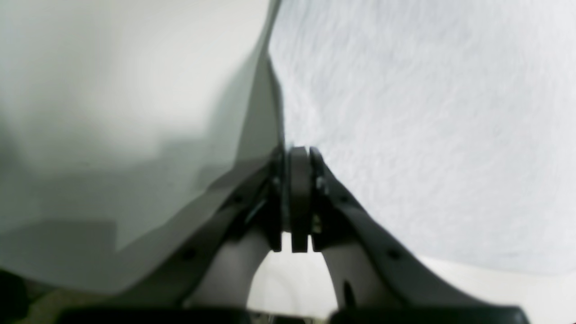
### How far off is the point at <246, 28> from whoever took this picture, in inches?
5.1 in

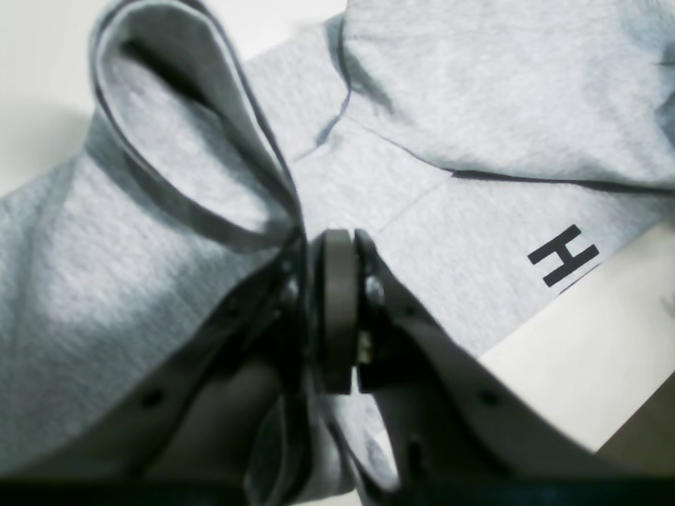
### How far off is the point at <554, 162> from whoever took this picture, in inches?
7.7 in

